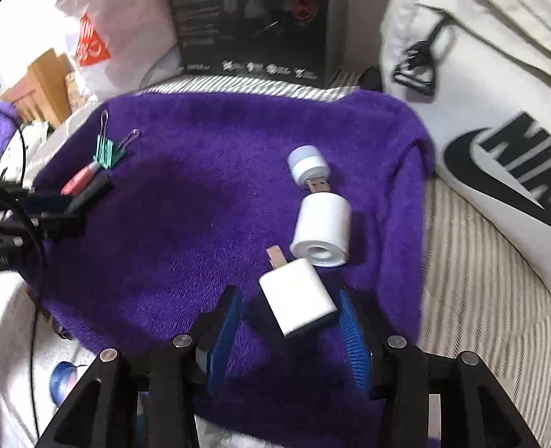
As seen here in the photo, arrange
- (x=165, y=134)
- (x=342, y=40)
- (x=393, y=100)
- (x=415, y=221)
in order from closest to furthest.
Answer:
(x=415, y=221)
(x=393, y=100)
(x=165, y=134)
(x=342, y=40)

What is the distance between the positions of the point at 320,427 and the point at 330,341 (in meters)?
0.046

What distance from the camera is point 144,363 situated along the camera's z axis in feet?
0.230

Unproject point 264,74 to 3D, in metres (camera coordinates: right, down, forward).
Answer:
(-0.015, -0.182, 0.275)

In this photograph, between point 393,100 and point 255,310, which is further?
point 393,100

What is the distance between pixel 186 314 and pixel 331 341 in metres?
0.080

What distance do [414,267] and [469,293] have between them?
0.224 feet

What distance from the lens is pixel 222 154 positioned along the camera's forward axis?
7.77 inches

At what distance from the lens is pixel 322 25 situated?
196 mm

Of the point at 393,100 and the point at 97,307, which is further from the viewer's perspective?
the point at 393,100

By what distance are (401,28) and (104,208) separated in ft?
0.895

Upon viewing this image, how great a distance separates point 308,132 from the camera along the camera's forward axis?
0.616ft

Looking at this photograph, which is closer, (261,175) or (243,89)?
(261,175)

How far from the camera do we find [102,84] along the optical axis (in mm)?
282

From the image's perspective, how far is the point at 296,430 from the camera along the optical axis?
0.093 metres

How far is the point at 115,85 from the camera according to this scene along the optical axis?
286 mm

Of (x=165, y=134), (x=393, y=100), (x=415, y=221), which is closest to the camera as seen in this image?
(x=415, y=221)

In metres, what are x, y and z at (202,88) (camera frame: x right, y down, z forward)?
(-0.097, -0.175, 0.288)

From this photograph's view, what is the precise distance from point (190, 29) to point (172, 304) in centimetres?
32.1

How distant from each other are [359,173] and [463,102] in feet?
0.302

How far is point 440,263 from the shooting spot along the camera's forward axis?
14.0 centimetres

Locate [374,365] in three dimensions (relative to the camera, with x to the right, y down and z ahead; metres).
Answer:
(0.030, 0.043, 0.065)

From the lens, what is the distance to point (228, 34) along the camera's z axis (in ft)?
0.785
